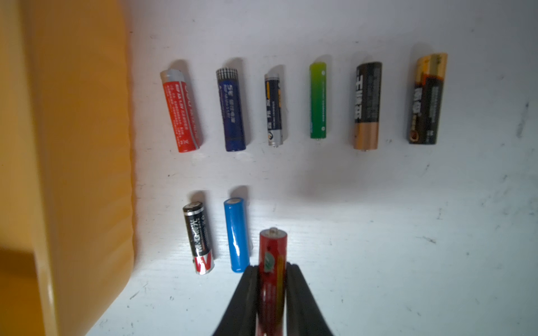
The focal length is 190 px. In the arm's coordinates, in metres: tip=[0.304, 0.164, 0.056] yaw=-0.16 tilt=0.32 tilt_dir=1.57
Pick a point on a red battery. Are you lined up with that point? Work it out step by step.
Red battery: pixel (273, 250)
Going straight down, the gripper lands at: (269, 274)
Offset right in the image ~ 0.002 m
Offset up in the image ~ 0.020 m
Image right, in the arm's axes = (cos(yaw), sin(yaw)) = (cos(-0.16), sin(-0.16)) = (0.987, -0.159)
Image up, in the arm's axes = (-sin(yaw), cos(yaw)) = (0.159, 0.987)
Move = offset right * image right + offset up * image up = 0.002 * (0.987, -0.159) + 0.020 * (0.159, 0.987) = (0.005, 0.019) m
Goal = tip + move = (0.304, 0.164) + (0.005, 0.019) = (0.309, 0.183) m
Distance to move = sqrt(0.005**2 + 0.019**2) = 0.01965 m
Lined up (within 0.02 m)? 0.01965 < 0.02, so yes
